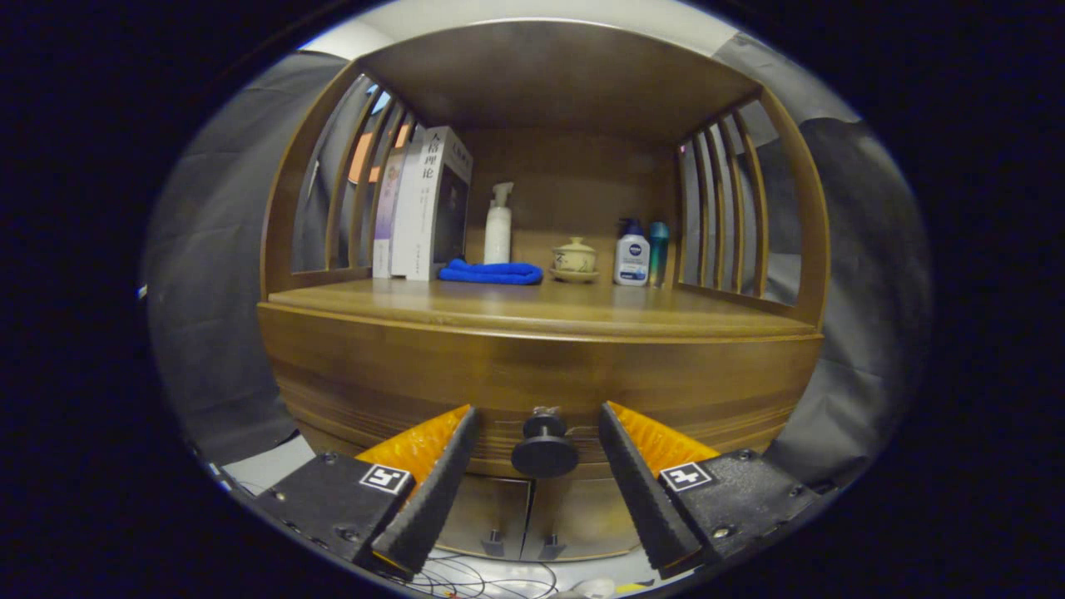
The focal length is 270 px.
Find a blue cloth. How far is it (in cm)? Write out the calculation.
Pixel: (516, 273)
Edges: (442, 269), (542, 275)
Apparent size = sqrt((542 - 442)^2 + (275 - 269)^2) = 100 px
Physical size ≈ 13.6 cm
Distance from the camera = focal length * physical size / apparent size = 270 * 13.6 / 100 = 36.7 cm
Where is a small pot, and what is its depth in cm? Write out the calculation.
Pixel: (575, 256)
Edges: (554, 254), (596, 254)
Apparent size = 596 - 554 = 42 px
Physical size ≈ 6.6 cm
Distance from the camera = focal length * physical size / apparent size = 270 * 6.6 / 42 = 42.4 cm
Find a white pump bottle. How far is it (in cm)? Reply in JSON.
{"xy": [497, 227], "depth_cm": 43.4}
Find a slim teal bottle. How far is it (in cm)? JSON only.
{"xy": [660, 231], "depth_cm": 44.5}
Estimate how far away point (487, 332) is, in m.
0.145
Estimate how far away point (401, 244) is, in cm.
33.0
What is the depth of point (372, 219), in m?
0.322
